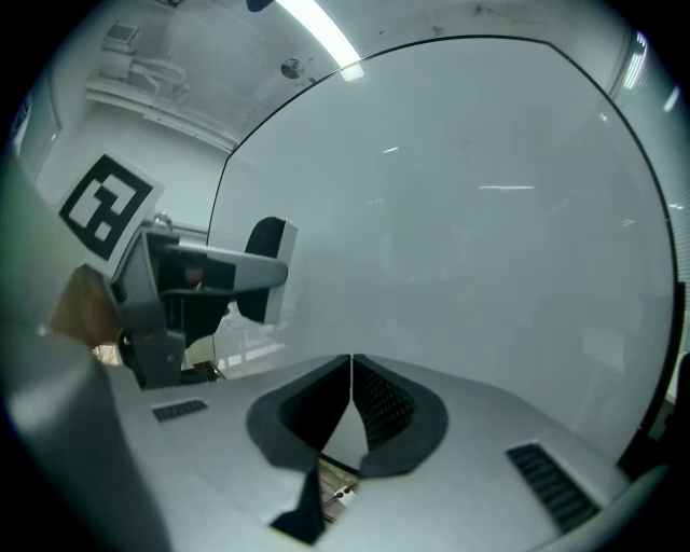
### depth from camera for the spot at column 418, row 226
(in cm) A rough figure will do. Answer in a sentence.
It's 16cm away.

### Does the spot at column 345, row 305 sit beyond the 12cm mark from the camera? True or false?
True

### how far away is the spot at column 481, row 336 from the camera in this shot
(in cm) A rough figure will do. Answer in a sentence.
The camera is 12cm from the spot at column 481, row 336.

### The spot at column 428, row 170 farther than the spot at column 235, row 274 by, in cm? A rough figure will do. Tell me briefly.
Just about 4cm.

